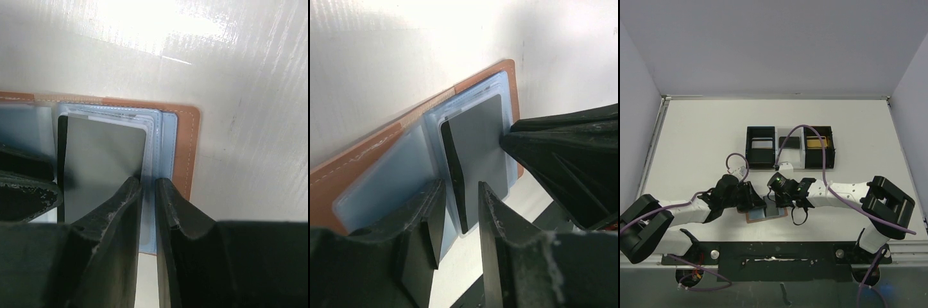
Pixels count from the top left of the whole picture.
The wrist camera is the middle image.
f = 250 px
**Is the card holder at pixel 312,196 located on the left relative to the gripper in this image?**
yes

